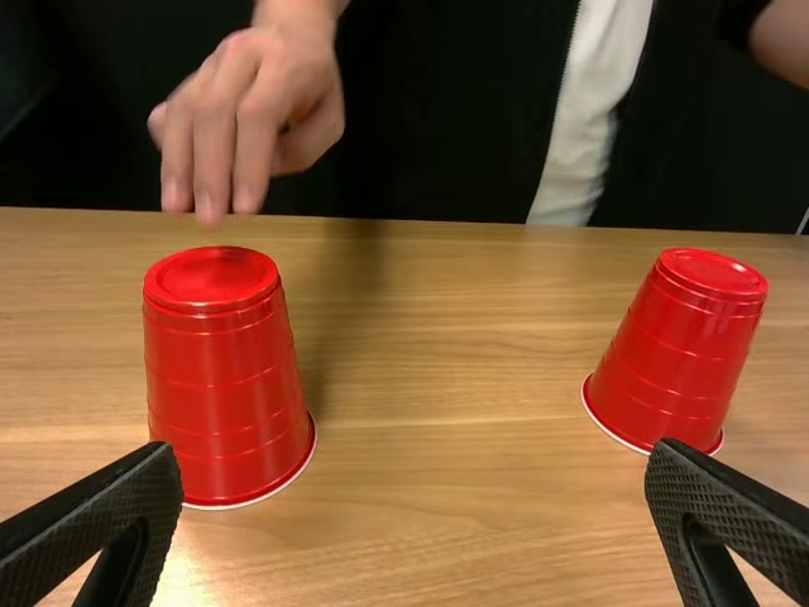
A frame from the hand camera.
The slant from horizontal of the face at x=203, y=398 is 79 degrees.
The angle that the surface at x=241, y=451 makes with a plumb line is 13 degrees.
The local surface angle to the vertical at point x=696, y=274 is 88 degrees.
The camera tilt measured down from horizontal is 31 degrees.
